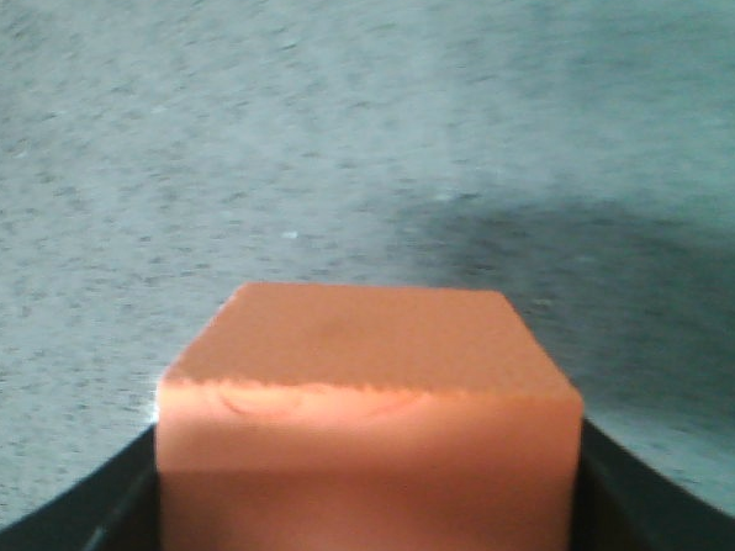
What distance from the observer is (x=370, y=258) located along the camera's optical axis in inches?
8.89

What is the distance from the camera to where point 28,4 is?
0.25 m

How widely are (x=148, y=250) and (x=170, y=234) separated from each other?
0.01 meters

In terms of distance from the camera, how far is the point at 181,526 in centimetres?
8.7

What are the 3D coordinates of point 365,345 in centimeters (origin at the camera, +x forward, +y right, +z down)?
(10.1, 0.0, 1.2)

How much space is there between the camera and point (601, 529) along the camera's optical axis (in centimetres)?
7.8

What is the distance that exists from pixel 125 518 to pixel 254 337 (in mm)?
36

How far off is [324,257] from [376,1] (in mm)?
98

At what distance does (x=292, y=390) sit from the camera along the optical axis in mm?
86

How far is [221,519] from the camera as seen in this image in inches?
3.47

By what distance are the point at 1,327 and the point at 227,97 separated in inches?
5.24

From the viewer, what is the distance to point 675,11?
0.21 metres

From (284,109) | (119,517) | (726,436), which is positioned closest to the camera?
(119,517)

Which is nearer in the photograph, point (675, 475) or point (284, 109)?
point (675, 475)

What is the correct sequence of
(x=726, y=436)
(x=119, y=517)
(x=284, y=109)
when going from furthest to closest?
(x=284, y=109), (x=726, y=436), (x=119, y=517)

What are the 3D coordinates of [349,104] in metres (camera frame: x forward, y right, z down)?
(0.228, -0.007, -0.065)

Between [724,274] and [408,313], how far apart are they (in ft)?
0.47

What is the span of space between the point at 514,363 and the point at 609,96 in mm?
152

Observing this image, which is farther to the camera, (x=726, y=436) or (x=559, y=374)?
(x=726, y=436)

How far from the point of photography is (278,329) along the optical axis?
0.11 meters

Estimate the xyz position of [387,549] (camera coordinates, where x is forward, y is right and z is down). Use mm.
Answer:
(89, 3, 40)

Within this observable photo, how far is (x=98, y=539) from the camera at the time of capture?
68 millimetres

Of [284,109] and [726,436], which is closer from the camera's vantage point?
[726,436]
